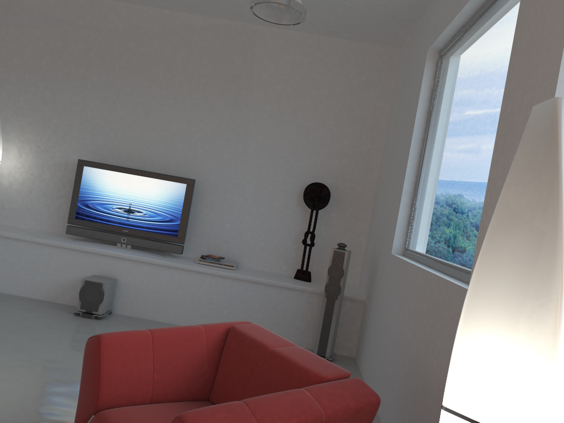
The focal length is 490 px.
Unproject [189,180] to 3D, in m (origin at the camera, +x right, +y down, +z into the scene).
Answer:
(-1.06, -0.35, 5.56)

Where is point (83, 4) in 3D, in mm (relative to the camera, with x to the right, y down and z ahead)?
(-2366, -2465, 5821)

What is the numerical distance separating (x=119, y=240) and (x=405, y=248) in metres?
3.22

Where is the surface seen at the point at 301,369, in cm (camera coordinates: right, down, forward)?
(9, 73, 225)

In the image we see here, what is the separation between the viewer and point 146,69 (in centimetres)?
581

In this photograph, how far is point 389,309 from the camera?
13.0ft

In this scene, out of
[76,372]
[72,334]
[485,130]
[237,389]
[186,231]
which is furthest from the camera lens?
[186,231]

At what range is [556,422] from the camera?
97 cm

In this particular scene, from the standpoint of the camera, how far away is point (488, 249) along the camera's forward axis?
3.65 feet

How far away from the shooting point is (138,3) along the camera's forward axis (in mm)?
5740

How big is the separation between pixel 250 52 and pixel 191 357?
4.16m

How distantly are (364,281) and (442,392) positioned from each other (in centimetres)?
290

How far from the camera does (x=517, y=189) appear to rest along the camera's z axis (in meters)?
1.10

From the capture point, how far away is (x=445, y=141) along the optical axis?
3.67 meters

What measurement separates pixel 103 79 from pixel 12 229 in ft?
6.65

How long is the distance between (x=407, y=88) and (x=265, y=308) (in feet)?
8.83

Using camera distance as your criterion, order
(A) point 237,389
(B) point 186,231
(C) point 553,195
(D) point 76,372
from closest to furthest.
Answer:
(C) point 553,195 < (A) point 237,389 < (D) point 76,372 < (B) point 186,231

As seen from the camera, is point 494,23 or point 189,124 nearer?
point 494,23

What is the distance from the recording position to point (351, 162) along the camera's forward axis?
18.9ft

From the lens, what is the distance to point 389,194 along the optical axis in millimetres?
4843

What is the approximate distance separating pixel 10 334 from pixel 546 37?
4.29m

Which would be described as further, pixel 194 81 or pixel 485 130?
pixel 194 81
